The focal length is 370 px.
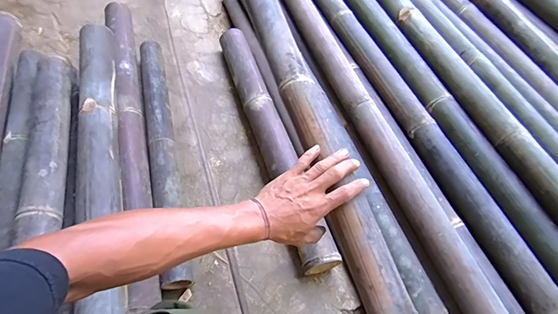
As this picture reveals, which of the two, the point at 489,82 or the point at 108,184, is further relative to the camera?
the point at 489,82

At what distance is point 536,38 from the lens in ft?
3.231

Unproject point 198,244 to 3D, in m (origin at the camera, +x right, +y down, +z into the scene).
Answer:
(-0.087, 0.095, 0.406)

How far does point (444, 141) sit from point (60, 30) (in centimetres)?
111.0

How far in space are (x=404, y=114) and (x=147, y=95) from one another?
24.41 inches

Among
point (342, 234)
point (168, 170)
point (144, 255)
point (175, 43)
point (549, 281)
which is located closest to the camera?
point (144, 255)

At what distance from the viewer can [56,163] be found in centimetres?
72.9

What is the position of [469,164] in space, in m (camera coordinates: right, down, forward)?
(0.405, 0.016, 0.795)

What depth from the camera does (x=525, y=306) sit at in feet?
2.190

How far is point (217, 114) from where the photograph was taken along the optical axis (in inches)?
38.45

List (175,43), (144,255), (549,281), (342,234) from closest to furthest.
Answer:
(144,255), (342,234), (549,281), (175,43)

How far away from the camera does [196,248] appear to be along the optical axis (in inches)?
15.93

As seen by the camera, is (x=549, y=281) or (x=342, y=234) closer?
(x=342, y=234)

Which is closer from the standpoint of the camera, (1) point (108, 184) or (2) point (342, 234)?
(2) point (342, 234)

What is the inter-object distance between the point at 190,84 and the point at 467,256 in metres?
0.781

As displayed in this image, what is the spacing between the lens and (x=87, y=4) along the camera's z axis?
46.78 inches

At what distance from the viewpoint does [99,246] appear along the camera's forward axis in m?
0.334

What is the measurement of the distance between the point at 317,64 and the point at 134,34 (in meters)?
0.543

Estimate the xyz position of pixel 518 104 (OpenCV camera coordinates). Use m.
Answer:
(0.563, -0.123, 0.879)

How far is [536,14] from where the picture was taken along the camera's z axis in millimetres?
1114

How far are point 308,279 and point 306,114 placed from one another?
0.360 meters

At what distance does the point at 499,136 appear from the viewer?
0.779m

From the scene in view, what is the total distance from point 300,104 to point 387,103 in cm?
41.0
